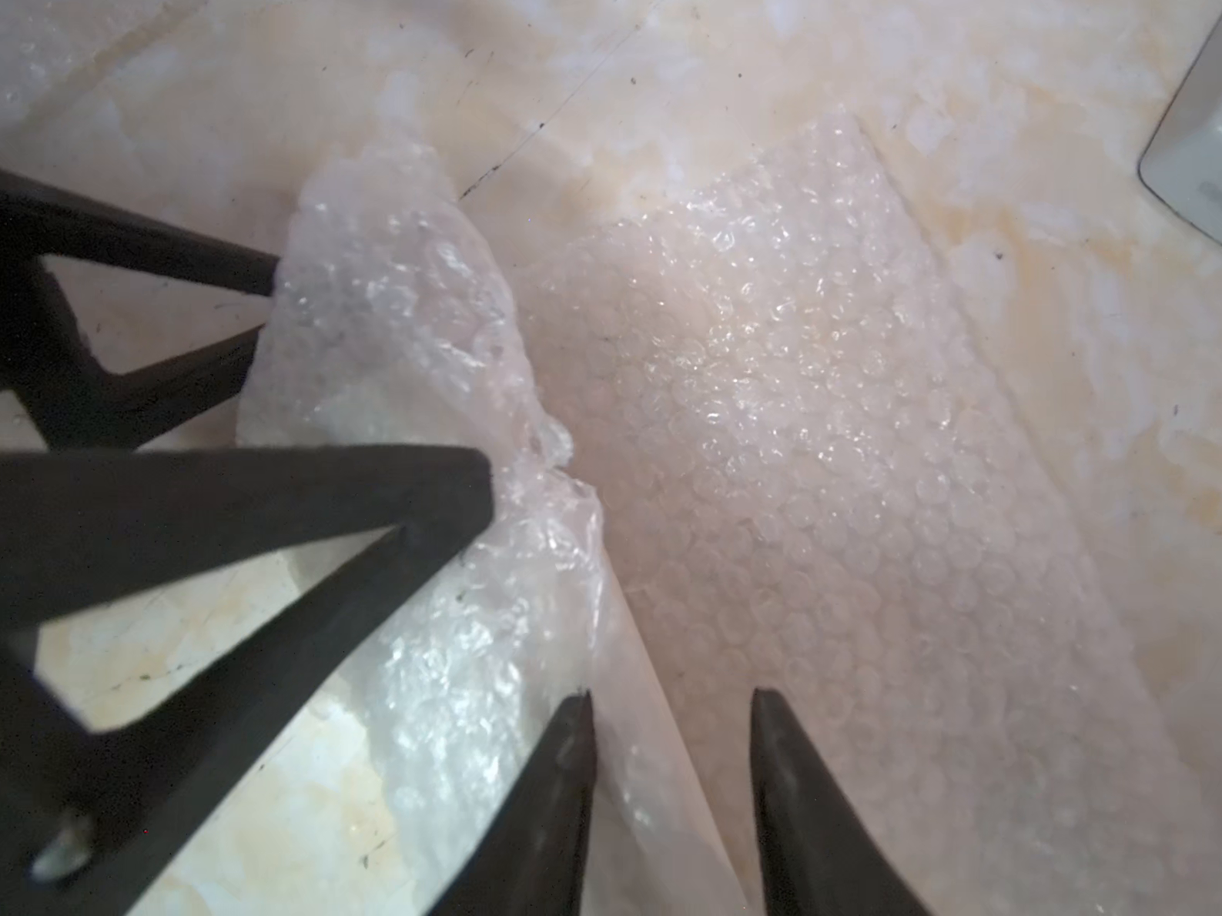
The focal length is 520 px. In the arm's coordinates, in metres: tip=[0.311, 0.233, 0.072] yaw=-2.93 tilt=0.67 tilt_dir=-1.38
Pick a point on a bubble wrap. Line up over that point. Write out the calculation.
Bubble wrap: pixel (847, 552)
Spot straight below the gripper: (663, 674)
Gap right in the image ≈ 0.056 m
Gap up in the image ≈ 0.033 m
Image right, in the arm's axes = (cos(yaw), sin(yaw)) = (cos(-2.93), sin(-2.93)) = (-0.978, -0.210)
Image up, in the arm's axes = (-sin(yaw), cos(yaw)) = (0.210, -0.978)
Move = gap right · image right + gap up · image up = 0.056 · (-0.978, -0.210) + 0.033 · (0.210, -0.978) = (-0.048, -0.044) m
Target = tip + move = (0.311, 0.233) + (-0.048, -0.044) = (0.263, 0.189) m
Length of the move = √((-0.048)² + (-0.044)²) = 0.065 m
Already lined up (within 0.02 m)? 0.065 ≥ 0.02, so no
